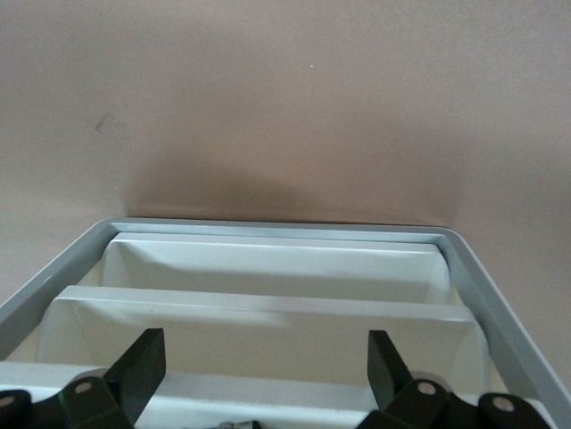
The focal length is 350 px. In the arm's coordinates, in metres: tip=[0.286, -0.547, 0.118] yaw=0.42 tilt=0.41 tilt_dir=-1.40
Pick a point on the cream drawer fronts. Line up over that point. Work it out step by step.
Cream drawer fronts: at (267, 313)
Where the gripper would land: (266, 349)
Offset right in the picture ≈ -0.004 m
Offset up in the picture ≈ -0.010 m (as if seen from straight overhead; perspective puts the point's pixel above the landing spot)
Picture right, in the arm's axes = (cos(yaw), sin(yaw)) = (cos(0.42), sin(0.42)) = (0.913, 0.408)
Picture up, in the arm's axes = (-sin(yaw), cos(yaw)) = (-0.408, 0.913)
Move = offset right × picture right + offset up × picture up = -0.004 × (0.913, 0.408) + (-0.010) × (-0.408, 0.913) = (0.000, -0.011) m
Target = tip + move = (0.286, -0.547) + (0.000, -0.011) = (0.286, -0.558) m
Distance to move = √(0.000² + (-0.011)²) = 0.011 m
Lined up before the move (within 0.02 m)? 0.011 < 0.02, so yes
